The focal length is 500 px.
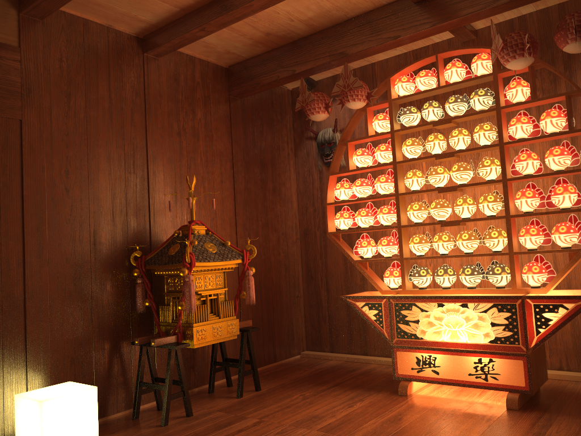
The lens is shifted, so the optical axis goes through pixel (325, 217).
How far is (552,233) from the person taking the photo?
113 inches

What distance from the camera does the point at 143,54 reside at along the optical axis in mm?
3535

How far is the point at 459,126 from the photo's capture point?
12.6 feet

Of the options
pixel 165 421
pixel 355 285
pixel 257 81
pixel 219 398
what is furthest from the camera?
pixel 355 285

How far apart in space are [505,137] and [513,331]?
115 cm

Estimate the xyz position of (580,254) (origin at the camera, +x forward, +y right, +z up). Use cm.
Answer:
(277, 141, -20)

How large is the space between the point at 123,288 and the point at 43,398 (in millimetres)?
931

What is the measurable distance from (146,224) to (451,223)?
2044 millimetres

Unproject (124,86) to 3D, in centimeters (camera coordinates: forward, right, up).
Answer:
(339, -136, 89)

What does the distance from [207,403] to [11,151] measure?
75.6 inches

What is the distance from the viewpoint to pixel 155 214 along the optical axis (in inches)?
137

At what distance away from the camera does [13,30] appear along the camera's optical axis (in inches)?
112

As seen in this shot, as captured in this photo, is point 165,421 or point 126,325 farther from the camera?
point 126,325

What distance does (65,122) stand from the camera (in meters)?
3.05

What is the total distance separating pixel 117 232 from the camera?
325cm

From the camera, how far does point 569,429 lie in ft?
8.01

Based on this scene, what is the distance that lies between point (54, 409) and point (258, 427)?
3.36 ft

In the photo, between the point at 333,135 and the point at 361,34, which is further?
the point at 333,135

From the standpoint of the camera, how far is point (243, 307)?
4.07 meters

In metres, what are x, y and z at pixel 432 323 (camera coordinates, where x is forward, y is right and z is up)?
(3.14, 0.67, -0.66)

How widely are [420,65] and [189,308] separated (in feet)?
7.21

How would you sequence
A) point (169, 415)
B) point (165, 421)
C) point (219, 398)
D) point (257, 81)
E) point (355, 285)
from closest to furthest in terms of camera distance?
point (165, 421), point (169, 415), point (219, 398), point (257, 81), point (355, 285)

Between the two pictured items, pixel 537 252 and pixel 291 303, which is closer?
pixel 537 252
